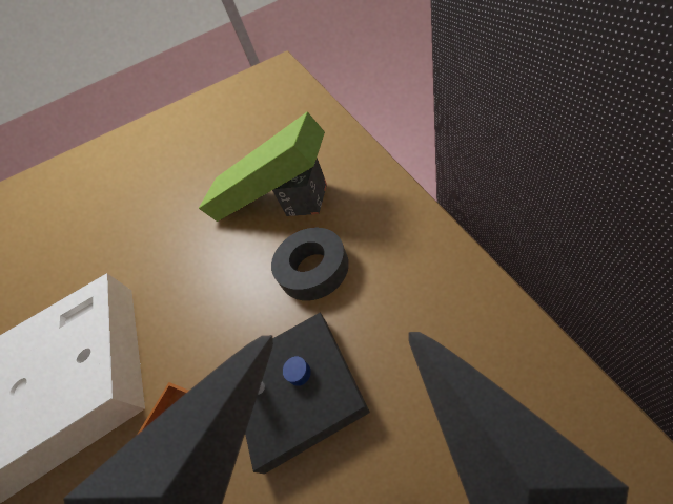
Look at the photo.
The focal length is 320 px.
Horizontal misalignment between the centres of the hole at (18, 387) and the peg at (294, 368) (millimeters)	230
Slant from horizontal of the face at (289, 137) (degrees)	24
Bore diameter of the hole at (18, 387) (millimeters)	14
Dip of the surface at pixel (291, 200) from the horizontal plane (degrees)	90
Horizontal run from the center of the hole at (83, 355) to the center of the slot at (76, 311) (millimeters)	55
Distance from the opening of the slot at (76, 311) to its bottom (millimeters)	6
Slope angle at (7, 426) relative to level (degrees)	0
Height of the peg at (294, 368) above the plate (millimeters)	10
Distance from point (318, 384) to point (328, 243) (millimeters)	117
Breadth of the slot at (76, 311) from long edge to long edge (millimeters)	16
